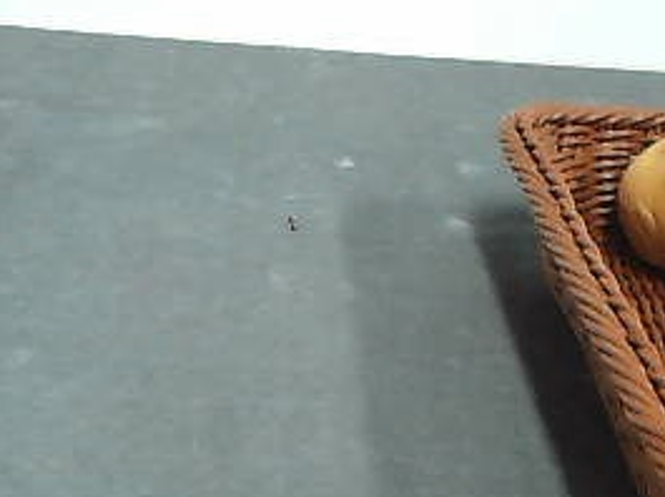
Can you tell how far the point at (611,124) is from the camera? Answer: 50 cm
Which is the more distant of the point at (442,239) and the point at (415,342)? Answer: The point at (442,239)
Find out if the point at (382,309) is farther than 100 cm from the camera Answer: No
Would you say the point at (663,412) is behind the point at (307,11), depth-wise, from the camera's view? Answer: No
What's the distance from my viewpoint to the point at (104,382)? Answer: 38 cm
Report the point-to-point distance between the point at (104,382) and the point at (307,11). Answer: 42 cm
